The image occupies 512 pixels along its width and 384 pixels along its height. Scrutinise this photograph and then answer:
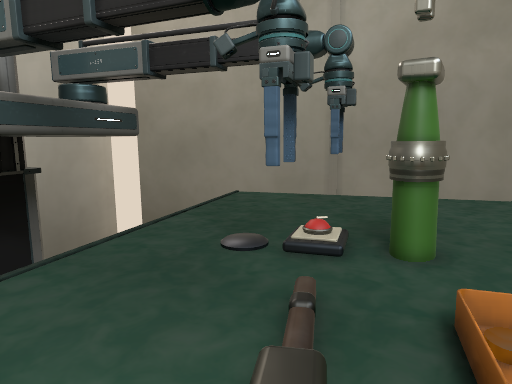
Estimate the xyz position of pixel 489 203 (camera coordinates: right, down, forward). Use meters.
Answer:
(0.731, 0.036, 1.115)

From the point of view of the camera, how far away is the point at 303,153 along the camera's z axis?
7.375ft

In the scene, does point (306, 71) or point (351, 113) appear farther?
point (351, 113)

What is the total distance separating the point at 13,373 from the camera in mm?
320

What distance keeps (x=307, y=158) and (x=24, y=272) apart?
72.50 inches

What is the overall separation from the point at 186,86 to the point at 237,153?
58.6 centimetres

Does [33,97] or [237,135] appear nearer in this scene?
[33,97]

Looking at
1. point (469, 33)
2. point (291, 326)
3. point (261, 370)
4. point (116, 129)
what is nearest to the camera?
point (261, 370)

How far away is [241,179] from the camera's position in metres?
2.408

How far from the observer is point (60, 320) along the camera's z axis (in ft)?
1.358

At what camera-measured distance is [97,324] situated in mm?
404

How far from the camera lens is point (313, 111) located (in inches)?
86.28

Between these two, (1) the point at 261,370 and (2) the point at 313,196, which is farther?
(2) the point at 313,196

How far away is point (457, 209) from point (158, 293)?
2.957 feet

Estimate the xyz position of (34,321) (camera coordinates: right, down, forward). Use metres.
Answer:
(-0.256, 0.150, 0.412)

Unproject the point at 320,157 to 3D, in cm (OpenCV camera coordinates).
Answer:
(40.1, -21.5, 221.7)

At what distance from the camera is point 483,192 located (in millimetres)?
1957

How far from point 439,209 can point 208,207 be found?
682 millimetres

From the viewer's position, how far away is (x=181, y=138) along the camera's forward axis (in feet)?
8.241

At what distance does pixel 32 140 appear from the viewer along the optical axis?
84.62 inches

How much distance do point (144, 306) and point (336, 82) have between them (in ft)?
1.996

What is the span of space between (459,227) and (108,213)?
254.5 centimetres

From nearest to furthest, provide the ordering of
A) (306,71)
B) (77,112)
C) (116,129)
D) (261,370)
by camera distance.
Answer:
(261,370)
(306,71)
(77,112)
(116,129)
